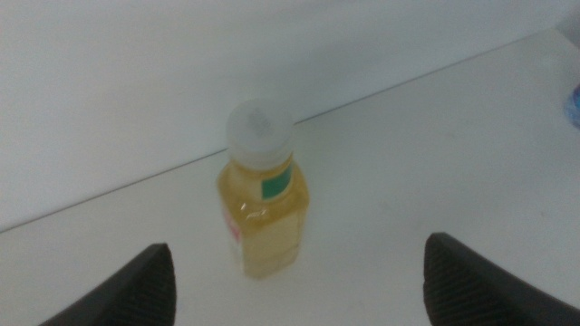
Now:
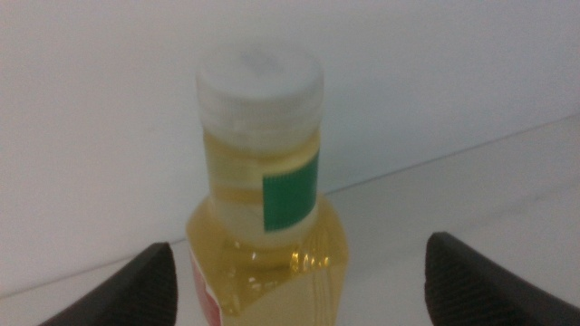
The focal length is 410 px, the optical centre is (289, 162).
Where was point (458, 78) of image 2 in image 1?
[421, 26]
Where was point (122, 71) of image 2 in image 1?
[155, 62]
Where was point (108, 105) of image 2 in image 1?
[146, 85]
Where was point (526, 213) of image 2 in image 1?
[465, 132]
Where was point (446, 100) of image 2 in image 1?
[411, 44]
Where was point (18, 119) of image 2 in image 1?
[86, 101]
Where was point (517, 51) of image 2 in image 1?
out of view
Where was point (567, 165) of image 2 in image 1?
[513, 86]
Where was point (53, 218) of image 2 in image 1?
[114, 156]
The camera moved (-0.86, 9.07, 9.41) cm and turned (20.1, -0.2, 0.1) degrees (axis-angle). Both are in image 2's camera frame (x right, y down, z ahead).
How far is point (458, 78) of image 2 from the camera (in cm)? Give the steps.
Same point in image 1: (421, 26)
Lens distortion: small
With the camera's turn undone = (421, 26) rotated by (-20.1, 0.2, -0.1) degrees = (416, 174)
Disparity in y = 174 − 78 = 96 px
Pixels from centre = 174 − 162 = 12 px
Depth = (focal length × move down − pixels from centre × move ahead) ÷ disparity = (410 × 9.07 − 12 × 9.41) ÷ 96 = (3718.7 − 112.92) ÷ 96 = 3605.78 ÷ 96 = 37.6 cm
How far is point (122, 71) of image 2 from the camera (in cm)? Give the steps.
Same point in image 1: (155, 62)
Lens distortion: small
With the camera's turn undone = (155, 62) rotated by (-20.1, 0.2, -0.1) degrees = (160, 208)
Disparity in y = 208 − 71 = 137 px
Pixels from centre = 208 − 162 = 46 px
Depth = (focal length × move down − pixels from centre × move ahead) ÷ disparity = (410 × 9.07 − 46 × 9.41) ÷ 137 = (3718.7 − 432.86) ÷ 137 = 3285.84 ÷ 137 = 24.0 cm
